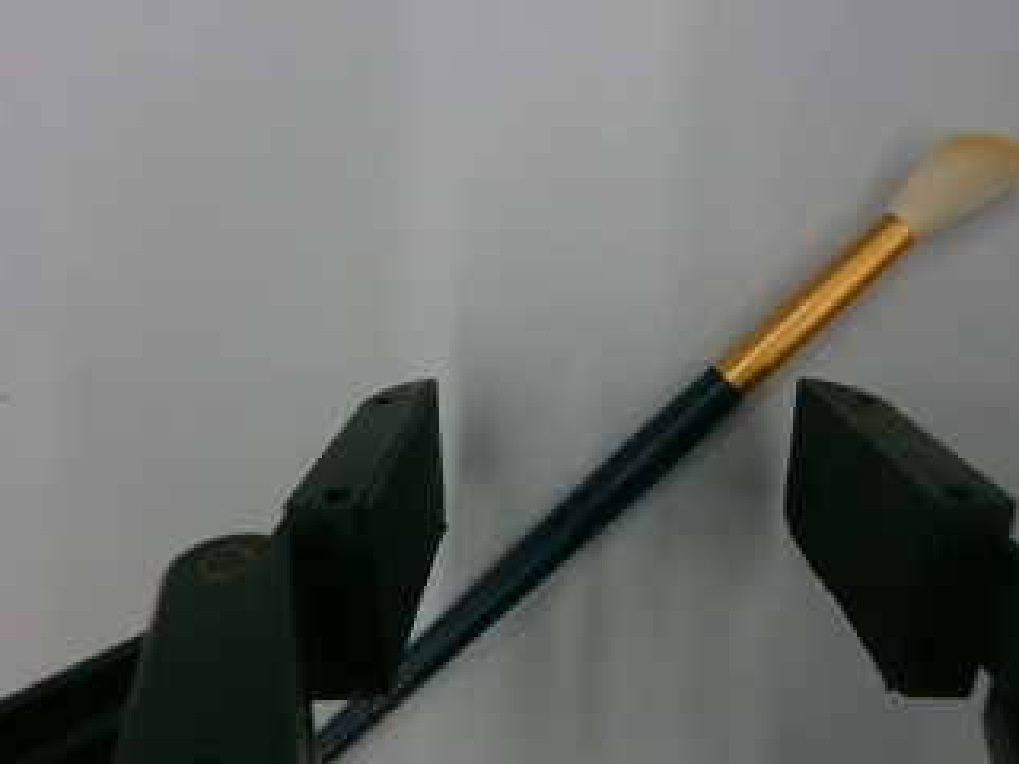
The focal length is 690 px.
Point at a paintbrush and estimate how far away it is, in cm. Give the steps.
Location: (979, 163)
Edges: (423, 631), (1007, 138)
Size in the image = sqrt((1007 - 423)**2 + (631 - 138)**2) = 764 px
Actual size ~ 12.5 cm
Distance = focal length * actual size / size in the image = 690 * 12.5 / 764 = 11.3 cm
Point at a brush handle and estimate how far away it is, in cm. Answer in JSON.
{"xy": [705, 402], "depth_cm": 11.1}
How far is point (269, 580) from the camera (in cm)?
6.2
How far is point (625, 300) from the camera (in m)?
0.12
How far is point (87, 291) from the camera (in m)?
0.13
